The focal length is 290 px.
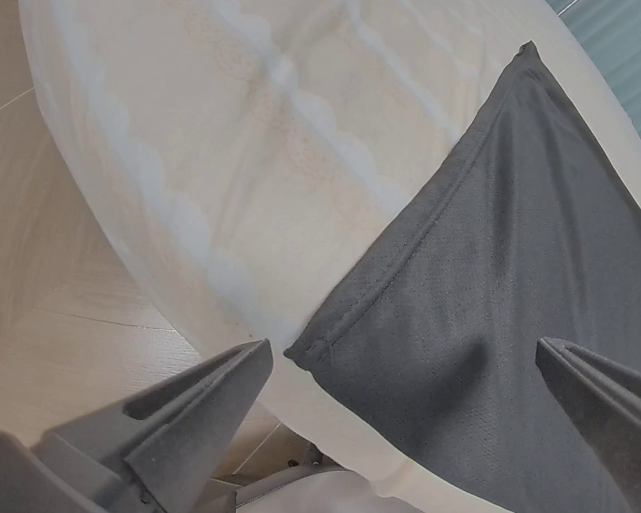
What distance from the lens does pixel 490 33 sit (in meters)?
0.233

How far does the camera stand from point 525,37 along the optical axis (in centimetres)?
29.1

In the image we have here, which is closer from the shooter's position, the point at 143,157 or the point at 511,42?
the point at 143,157

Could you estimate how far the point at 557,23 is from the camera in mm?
552

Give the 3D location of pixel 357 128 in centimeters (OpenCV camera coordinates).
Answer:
(1.6, -6.3, 13.4)

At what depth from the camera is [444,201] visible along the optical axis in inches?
5.39

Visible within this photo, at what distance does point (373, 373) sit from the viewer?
0.355 ft

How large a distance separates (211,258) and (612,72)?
69.87 inches

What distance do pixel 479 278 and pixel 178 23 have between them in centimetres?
19.8

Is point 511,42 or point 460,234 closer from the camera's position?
point 460,234

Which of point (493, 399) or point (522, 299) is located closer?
point (493, 399)

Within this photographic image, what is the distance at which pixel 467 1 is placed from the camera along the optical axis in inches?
9.41

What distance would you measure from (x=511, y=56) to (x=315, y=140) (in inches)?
12.04

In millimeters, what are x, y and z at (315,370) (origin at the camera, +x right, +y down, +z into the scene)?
(-3, 42, 106)

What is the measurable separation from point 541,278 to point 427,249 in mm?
91

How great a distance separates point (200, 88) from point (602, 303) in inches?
12.37

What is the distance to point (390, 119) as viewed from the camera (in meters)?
0.143

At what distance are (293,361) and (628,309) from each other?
325 millimetres

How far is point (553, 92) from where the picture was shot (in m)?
0.240

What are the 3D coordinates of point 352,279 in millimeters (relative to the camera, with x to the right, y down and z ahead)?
(12, 9, 117)

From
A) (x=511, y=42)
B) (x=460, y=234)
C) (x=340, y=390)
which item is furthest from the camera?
(x=511, y=42)

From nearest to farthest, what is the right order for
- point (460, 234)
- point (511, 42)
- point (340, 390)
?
point (340, 390), point (460, 234), point (511, 42)

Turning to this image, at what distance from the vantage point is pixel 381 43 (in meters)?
0.155
